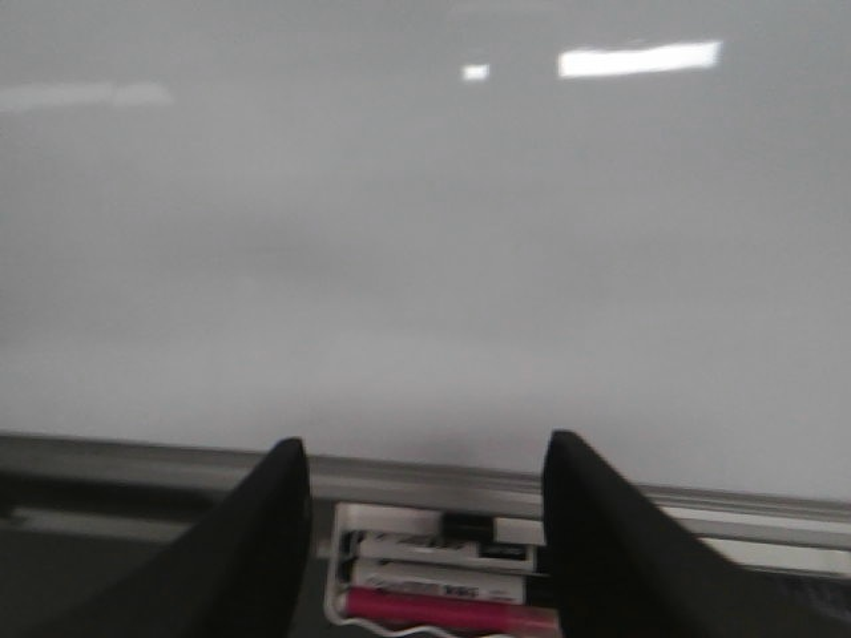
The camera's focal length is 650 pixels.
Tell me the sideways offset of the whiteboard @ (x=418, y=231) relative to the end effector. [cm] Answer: Maybe 0.3 centimetres to the left.
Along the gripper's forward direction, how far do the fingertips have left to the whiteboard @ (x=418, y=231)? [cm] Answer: 11.1 centimetres in the pointing direction.
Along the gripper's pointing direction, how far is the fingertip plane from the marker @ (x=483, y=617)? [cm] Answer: Roughly 19.1 centimetres.
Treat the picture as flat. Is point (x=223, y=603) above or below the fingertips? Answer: Point (x=223, y=603) appears below the fingertips in the picture.
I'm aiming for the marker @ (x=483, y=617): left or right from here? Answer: I'd say right.
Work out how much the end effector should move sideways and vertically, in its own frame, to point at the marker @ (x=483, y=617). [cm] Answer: Go 3.2 centimetres to the right and 23.0 centimetres down.
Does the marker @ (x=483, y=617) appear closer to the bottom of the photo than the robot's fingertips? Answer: Yes.
